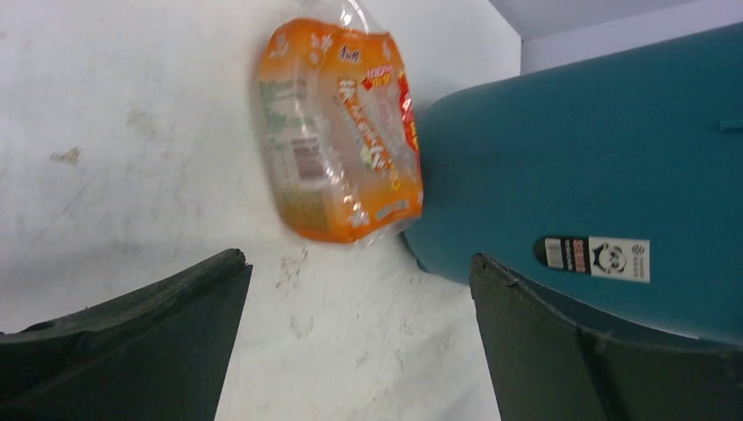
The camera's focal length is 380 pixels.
With sorted(objs, key=lambda o: o.x), would the label at (597, 256) appear after or before a detection at the image's centre column?
(A) after
(B) before
A

Where would you grab the label at (597, 256), its right or left side, to pull it in toward the middle of the image?
(A) right
(B) left
B

